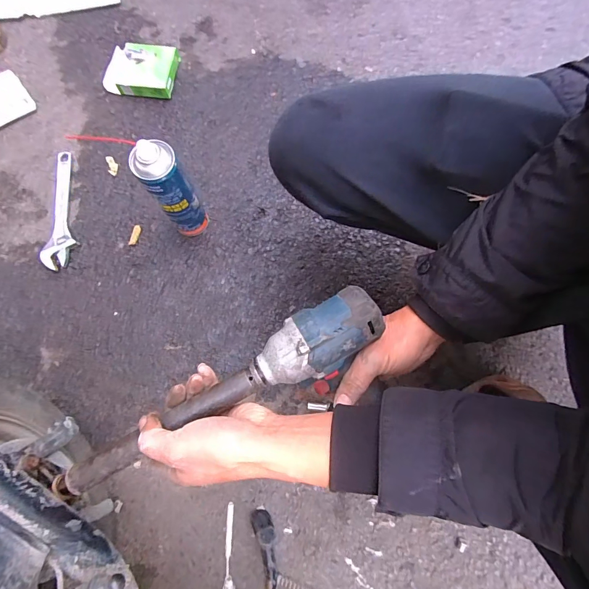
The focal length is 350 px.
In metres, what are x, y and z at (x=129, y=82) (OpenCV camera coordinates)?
(-0.336, -0.433, 0.708)

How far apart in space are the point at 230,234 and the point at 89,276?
27.0 cm

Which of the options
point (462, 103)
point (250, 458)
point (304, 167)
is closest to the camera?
point (250, 458)

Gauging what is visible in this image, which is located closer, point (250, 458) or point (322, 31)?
point (250, 458)

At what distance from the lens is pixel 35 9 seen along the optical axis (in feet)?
2.544

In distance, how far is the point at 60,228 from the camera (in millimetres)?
646

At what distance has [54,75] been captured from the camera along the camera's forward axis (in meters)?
0.735

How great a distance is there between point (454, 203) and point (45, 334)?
2.226 feet

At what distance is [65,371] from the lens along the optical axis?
59.9 centimetres

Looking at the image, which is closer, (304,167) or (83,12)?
(304,167)

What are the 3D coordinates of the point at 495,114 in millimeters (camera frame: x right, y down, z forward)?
(187, -167, 322)

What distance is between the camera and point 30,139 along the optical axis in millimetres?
702

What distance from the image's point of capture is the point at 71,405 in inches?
23.33

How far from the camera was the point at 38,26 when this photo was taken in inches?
30.13

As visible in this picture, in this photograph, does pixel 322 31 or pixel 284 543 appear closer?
pixel 284 543

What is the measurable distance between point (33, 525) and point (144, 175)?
401 millimetres

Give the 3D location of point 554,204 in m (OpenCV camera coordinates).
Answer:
(0.220, -0.077, 0.294)

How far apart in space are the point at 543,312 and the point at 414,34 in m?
0.739

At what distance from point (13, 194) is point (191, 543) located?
0.710m

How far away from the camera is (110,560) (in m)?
0.309

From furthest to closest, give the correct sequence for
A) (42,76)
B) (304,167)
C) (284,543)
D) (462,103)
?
(42,76), (284,543), (304,167), (462,103)

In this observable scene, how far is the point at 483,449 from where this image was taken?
0.263 metres

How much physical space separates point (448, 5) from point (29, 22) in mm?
938
